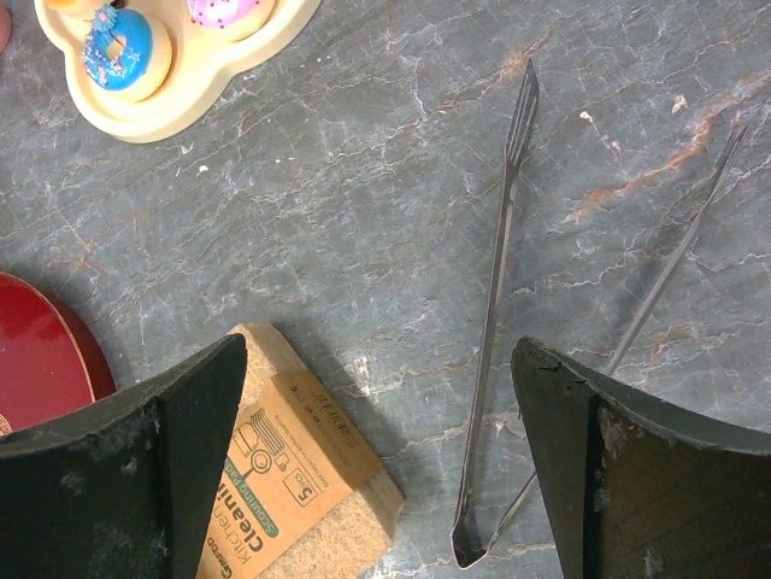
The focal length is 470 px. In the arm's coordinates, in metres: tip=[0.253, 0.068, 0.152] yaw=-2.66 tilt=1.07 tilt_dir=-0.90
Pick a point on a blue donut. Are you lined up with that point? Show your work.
Blue donut: pixel (113, 24)
Spot straight below the gripper: (455, 354)
Offset right in the picture ≈ -0.238 m
Offset up in the picture ≈ 0.246 m
Picture right, in the arm's axes = (cos(yaw), sin(yaw)) = (cos(-2.66), sin(-2.66)) = (-0.886, -0.463)
Picture up, in the arm's axes = (-sin(yaw), cos(yaw)) = (0.463, -0.886)
Move = offset right · picture right + offset up · picture up = -0.238 · (-0.886, -0.463) + 0.246 · (0.463, -0.886) = (0.325, -0.108) m
New position = tip + move = (0.253, 0.068) + (0.325, -0.108) = (0.578, -0.040) m
Distance to move = √(0.325² + (-0.108)²) = 0.342 m
Lined up (within 0.02 m)? 0.342 ≥ 0.02, so no
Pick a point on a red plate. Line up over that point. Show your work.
Red plate: pixel (54, 373)
Spot straight below the gripper: (455, 354)
Offset right in the picture ≈ -0.321 m
Offset up in the picture ≈ -0.010 m
Picture right, in the arm's axes = (cos(yaw), sin(yaw)) = (cos(-2.66), sin(-2.66)) = (-0.886, -0.463)
Picture up, in the arm's axes = (-sin(yaw), cos(yaw)) = (0.463, -0.886)
Move = offset right · picture right + offset up · picture up = -0.321 · (-0.886, -0.463) + (-0.010) · (0.463, -0.886) = (0.280, 0.157) m
New position = tip + move = (0.253, 0.068) + (0.280, 0.157) = (0.533, 0.225) m
Distance to move = √(0.280² + 0.157²) = 0.321 m
Lined up to begin with (within 0.02 m)? 0.321 ≥ 0.02, so no
